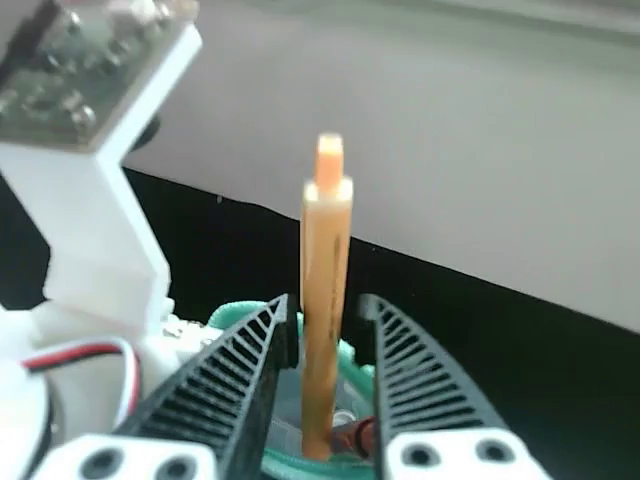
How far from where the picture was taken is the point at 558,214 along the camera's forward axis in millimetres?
345

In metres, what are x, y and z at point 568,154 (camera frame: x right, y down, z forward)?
(0.160, -0.058, 0.305)

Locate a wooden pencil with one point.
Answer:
[327, 301]

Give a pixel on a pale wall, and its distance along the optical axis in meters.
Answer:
(480, 150), 0.334 meters

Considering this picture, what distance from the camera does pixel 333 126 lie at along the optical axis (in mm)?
382

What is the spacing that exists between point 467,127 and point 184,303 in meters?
0.28

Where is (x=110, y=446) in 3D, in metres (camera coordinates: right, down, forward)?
(-0.035, 0.033, 0.072)

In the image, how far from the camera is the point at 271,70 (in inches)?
14.61

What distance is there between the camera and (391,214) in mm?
425

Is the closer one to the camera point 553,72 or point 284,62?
point 553,72

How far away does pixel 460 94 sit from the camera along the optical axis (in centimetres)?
30.9

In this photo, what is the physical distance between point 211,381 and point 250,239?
1.239 ft

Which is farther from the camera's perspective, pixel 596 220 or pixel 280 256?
pixel 280 256

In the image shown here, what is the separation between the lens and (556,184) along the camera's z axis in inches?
12.83

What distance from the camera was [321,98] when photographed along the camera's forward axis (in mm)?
367

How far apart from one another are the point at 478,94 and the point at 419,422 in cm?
26.7

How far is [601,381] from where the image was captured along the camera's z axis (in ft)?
1.17

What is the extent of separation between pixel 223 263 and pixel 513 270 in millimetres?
275

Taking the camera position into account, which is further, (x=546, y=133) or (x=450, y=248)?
(x=450, y=248)
